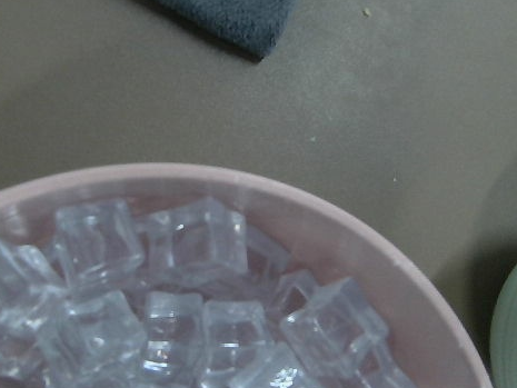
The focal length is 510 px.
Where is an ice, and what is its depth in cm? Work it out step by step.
Pixel: (235, 325)
Edge pixels: (234, 373), (236, 301)
Apparent size = sqrt((236 - 234)^2 + (373 - 301)^2) = 72 px
True size: about 2.3 cm
Depth = focal length * true size / apparent size = 510 * 2.3 / 72 = 16.3 cm
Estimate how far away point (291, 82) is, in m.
0.240
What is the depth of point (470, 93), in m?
0.266
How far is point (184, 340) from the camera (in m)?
0.168
